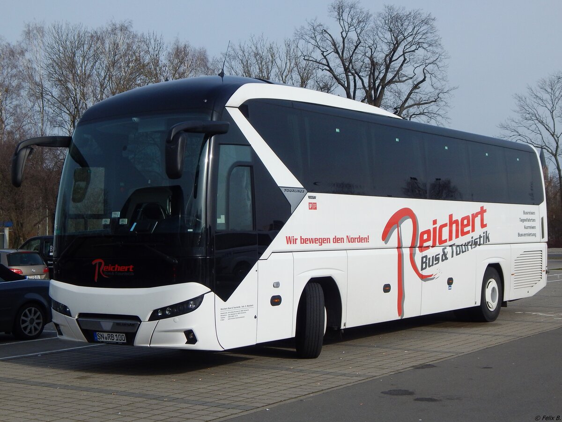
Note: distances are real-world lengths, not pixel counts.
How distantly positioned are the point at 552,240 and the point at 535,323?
212 ft

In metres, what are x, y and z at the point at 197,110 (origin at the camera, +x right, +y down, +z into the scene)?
(-1.05, -1.27, 9.19)

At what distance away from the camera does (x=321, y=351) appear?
449 inches

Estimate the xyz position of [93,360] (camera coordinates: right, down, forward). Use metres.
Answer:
(-2.78, 2.22, 10.75)

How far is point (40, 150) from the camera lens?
130 ft

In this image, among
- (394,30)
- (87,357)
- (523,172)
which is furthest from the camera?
(394,30)

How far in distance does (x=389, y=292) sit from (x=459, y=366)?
243cm

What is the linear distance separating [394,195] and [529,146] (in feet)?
21.3

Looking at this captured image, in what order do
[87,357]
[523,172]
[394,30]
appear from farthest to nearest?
[394,30] → [523,172] → [87,357]

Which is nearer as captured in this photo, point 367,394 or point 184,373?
point 367,394

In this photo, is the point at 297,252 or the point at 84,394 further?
the point at 297,252

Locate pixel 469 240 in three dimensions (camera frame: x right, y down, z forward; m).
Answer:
(3.74, 0.58, 14.37)

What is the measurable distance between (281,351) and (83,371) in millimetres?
3116

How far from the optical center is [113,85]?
41688mm

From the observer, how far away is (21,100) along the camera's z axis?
48.3 meters

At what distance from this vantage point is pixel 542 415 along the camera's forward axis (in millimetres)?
6891

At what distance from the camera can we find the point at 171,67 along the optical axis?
141 ft

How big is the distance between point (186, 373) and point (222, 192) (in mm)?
2512

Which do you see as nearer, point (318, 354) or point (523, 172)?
point (318, 354)

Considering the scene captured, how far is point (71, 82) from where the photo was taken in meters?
42.3

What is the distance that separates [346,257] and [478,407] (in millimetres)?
4049

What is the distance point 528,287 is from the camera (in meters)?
16.4

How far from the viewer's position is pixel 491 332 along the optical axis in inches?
536
